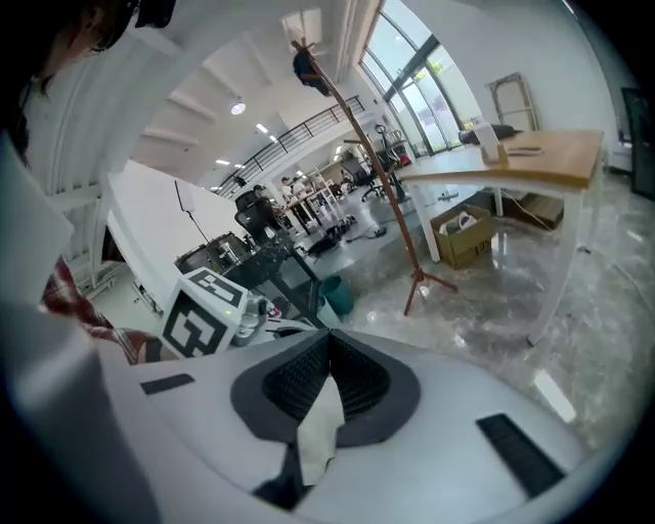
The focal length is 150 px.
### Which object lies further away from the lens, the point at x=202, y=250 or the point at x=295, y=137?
the point at x=295, y=137

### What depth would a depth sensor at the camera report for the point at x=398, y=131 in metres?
1.64 m

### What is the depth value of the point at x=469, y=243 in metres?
0.88 m

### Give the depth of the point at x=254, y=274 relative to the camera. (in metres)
0.78 m

